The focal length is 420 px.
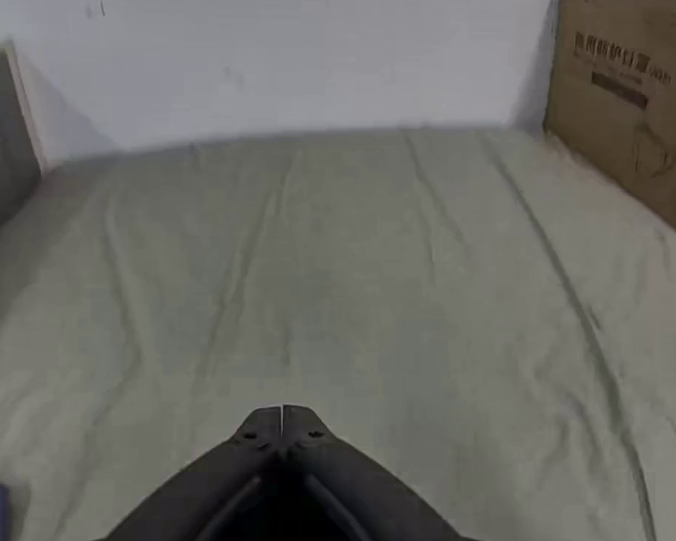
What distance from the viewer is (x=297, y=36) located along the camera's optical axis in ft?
3.026

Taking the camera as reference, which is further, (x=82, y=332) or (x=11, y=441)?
(x=82, y=332)

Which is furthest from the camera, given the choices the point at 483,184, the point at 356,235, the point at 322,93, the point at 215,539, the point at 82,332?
the point at 322,93

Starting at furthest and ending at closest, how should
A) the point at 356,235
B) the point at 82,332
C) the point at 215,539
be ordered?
the point at 356,235, the point at 82,332, the point at 215,539

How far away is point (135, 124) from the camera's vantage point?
978 mm

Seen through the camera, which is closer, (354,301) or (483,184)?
(354,301)

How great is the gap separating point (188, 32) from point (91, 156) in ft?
1.467

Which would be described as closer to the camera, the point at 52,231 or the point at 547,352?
the point at 547,352

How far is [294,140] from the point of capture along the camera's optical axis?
3.323 ft

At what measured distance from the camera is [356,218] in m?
0.724

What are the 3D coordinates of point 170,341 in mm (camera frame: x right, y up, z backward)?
(-208, -93, -493)

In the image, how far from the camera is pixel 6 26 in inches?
28.27

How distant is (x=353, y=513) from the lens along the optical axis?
7.0 centimetres

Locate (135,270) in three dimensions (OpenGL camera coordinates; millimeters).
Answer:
(-316, -3, -604)

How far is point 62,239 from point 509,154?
1015 millimetres

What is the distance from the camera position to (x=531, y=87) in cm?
110.4

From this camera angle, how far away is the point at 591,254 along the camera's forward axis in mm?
647

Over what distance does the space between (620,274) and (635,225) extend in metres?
0.206

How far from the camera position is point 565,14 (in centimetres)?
93.5

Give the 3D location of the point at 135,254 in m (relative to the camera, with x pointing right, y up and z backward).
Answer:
(-0.333, 0.024, -0.635)

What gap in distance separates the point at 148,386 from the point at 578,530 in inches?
18.80

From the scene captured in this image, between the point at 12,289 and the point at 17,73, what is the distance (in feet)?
2.164

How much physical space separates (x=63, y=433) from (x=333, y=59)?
98.5 centimetres
